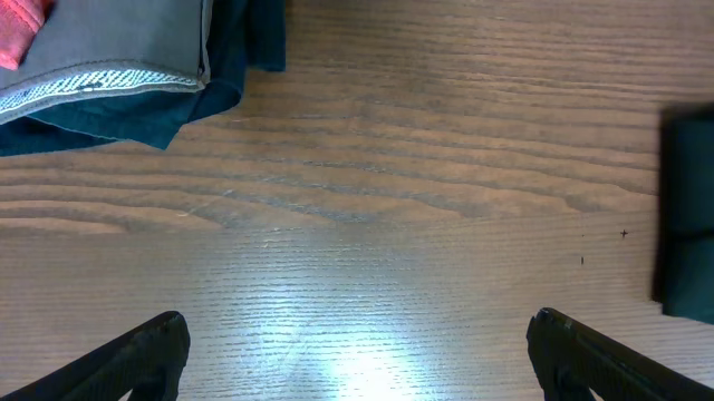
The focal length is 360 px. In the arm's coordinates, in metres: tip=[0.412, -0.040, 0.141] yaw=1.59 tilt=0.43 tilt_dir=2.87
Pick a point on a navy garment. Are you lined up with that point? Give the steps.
Navy garment: at (142, 117)
Where the gripper would land: (328, 239)
Error right in the image: about -0.094 m
Error up in the image: about 0.069 m
Image right, in the arm's axes = (cos(yaw), sin(yaw)) = (cos(1.59), sin(1.59)) = (-0.019, 1.000)
Image up, in the arm's axes = (-sin(yaw), cos(yaw)) = (-1.000, -0.019)
Move = error right * image right + error up * image up = -0.094 * (-0.019, 1.000) + 0.069 * (-1.000, -0.019) = (-0.067, -0.095) m
Target = tip + move = (0.412, -0.040) + (-0.067, -0.095) = (0.345, -0.135) m
Distance to move = sqrt((-0.067)^2 + (-0.095)^2) = 0.116 m
Lined up (within 0.02 m)? 0.116 >= 0.02, so no
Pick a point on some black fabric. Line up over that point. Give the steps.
Black fabric: at (685, 269)
Where the gripper would land: (328, 239)
Error right in the image: about 0.261 m
Error up in the image: about -0.021 m
Image right, in the arm's axes = (cos(yaw), sin(yaw)) = (cos(1.59), sin(1.59)) = (-0.019, 1.000)
Image up, in the arm's axes = (-sin(yaw), cos(yaw)) = (-1.000, -0.019)
Move = error right * image right + error up * image up = 0.261 * (-0.019, 1.000) + (-0.021) * (-1.000, -0.019) = (0.016, 0.261) m
Target = tip + move = (0.412, -0.040) + (0.016, 0.261) = (0.428, 0.221) m
Distance to move = sqrt(0.016^2 + 0.261^2) = 0.261 m
Already lined up (within 0.02 m)? 0.261 >= 0.02, so no
